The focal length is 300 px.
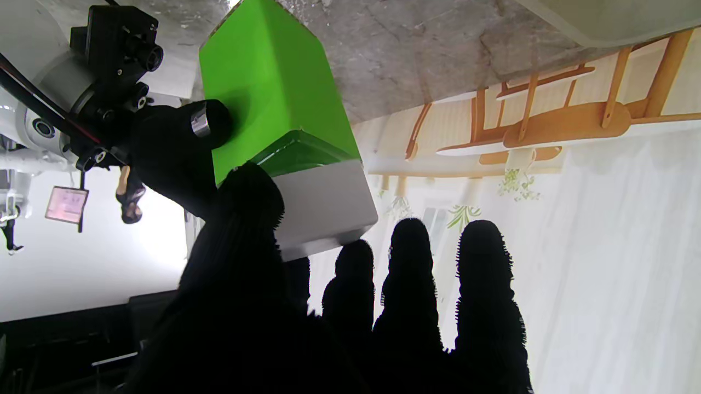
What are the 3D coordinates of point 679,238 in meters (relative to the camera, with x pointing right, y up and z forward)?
(0.336, -0.038, 0.292)

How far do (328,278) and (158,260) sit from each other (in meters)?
3.48

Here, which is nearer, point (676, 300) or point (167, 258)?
point (676, 300)

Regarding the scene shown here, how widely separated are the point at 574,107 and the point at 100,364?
4.45 m

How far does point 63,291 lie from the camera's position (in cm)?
296.3

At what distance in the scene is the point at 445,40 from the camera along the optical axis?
41.2 centimetres

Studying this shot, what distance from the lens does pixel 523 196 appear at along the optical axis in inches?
17.73

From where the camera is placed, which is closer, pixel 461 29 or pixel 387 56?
pixel 461 29

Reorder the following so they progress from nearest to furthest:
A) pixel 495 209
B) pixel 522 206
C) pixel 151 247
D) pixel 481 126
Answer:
1. pixel 522 206
2. pixel 495 209
3. pixel 481 126
4. pixel 151 247

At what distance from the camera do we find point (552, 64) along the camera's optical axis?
44.7cm

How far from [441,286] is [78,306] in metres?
4.06

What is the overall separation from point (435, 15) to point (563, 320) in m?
0.40

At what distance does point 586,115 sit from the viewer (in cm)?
40.7

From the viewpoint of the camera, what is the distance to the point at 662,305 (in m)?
0.29

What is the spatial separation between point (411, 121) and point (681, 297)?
0.56 metres

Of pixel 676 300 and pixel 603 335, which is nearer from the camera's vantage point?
pixel 676 300

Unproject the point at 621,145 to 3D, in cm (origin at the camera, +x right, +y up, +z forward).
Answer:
(33.9, 6.7, 35.9)

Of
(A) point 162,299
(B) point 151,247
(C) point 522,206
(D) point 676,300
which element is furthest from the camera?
(A) point 162,299

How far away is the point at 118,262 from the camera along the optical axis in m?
3.25

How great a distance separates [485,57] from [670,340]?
40.1 cm

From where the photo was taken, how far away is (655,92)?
344 mm

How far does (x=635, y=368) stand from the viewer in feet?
0.96

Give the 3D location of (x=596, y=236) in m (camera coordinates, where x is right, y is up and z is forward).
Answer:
(0.303, -0.042, 0.353)
